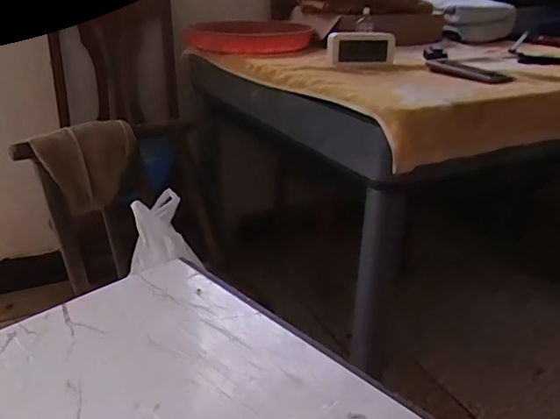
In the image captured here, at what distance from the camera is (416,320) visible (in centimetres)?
145.6

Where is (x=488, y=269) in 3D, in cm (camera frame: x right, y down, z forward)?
(57.3, 16.5, 140.7)

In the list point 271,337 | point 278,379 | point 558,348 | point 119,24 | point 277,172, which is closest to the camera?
point 278,379

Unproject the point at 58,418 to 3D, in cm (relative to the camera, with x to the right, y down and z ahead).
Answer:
(-19.3, 18.2, 44.6)

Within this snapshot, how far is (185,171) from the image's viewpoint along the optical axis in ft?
4.26

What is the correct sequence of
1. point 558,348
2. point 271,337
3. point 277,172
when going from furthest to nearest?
point 277,172 → point 558,348 → point 271,337

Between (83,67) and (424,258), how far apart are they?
114.1cm

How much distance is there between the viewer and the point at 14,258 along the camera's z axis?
1.66 metres

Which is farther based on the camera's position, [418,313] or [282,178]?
[282,178]

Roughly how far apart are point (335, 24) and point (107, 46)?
672 millimetres

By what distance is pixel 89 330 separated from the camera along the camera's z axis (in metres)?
0.55

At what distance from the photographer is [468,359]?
1.46m

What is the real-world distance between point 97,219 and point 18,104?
67.3cm

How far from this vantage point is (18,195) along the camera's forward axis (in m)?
1.61

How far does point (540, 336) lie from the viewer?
1379 millimetres

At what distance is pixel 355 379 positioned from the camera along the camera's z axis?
490 mm

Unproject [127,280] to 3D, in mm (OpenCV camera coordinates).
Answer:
(-190, 89, 639)

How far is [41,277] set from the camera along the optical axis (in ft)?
5.60

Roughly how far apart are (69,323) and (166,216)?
475 mm

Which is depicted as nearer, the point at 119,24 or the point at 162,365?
the point at 162,365

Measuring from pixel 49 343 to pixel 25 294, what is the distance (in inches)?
51.85

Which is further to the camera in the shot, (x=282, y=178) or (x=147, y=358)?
(x=282, y=178)

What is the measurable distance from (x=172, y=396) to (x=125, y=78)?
130.2 centimetres
